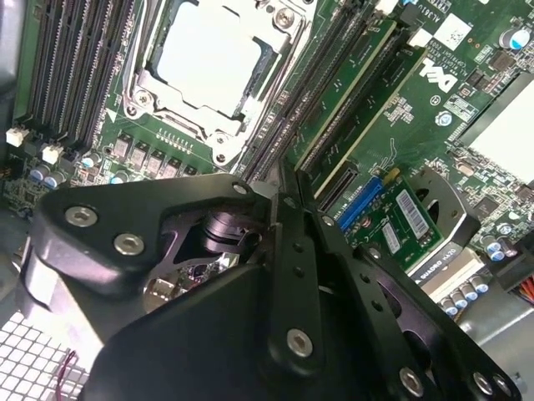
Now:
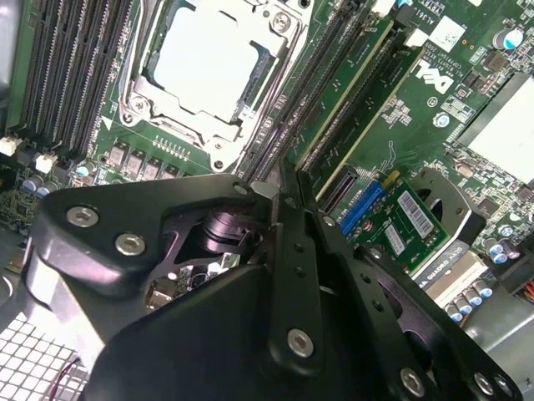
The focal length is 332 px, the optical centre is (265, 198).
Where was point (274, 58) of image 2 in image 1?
[277, 54]
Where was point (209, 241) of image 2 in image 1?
[209, 241]
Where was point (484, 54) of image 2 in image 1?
[490, 53]
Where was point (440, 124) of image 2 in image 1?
[442, 122]
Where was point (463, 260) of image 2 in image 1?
[460, 257]
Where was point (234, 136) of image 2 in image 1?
[236, 131]
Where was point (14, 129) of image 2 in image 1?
[21, 120]
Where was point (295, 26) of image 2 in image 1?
[299, 22]
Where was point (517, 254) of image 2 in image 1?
[515, 252]
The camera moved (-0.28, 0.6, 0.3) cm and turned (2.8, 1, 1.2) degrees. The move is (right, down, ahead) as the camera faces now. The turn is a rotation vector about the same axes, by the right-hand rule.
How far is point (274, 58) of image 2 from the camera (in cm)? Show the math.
Match in image 1: (277, 54)
Lens distortion: small
Corrected for the turn = (277, 54) rotated by (-2.8, -1, -1.2) degrees = (268, 73)
Disparity in y = 73 - 58 = 15 px
Pixels from centre = 73 - 198 = -125 px
Depth = (focal length · move down - pixels from centre · move ahead) / disparity = (332 · 0.6 - (-125) · 0.3) / 15 = (199.2 - (-37.5)) / 15 = 236.7 / 15 = 15.8 cm
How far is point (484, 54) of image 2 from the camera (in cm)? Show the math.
Match in image 1: (490, 53)
Lens distortion: small
Corrected for the turn = (490, 53) rotated by (-2.8, -1, -1.2) degrees = (474, 69)
Disparity in y = 69 - 54 = 15 px
Pixels from centre = 69 - 198 = -129 px
Depth = (focal length · move down - pixels from centre · move ahead) / disparity = (332 · 0.6 - (-129) · 0.3) / 15 = (199.2 - (-38.7)) / 15 = 237.9 / 15 = 15.9 cm
